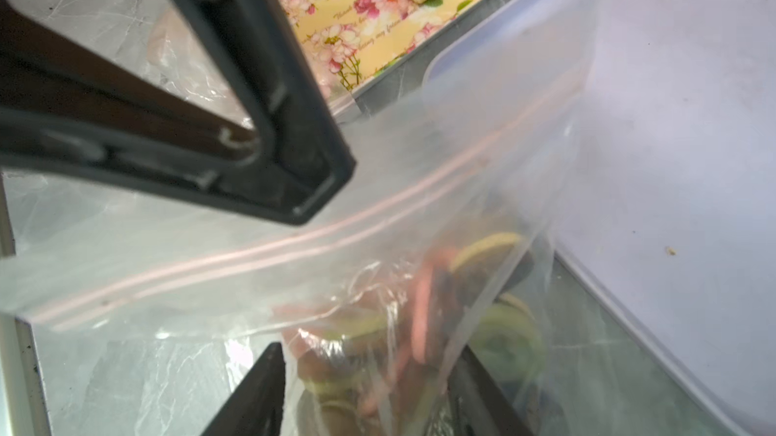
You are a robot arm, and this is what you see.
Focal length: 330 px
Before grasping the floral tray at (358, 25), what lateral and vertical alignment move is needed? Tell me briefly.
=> Approximately 0.8 centimeters left and 7.0 centimeters up.
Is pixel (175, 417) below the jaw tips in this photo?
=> Yes.
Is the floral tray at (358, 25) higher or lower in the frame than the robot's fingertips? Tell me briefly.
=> In the frame, the floral tray at (358, 25) appears higher than the robot's fingertips.
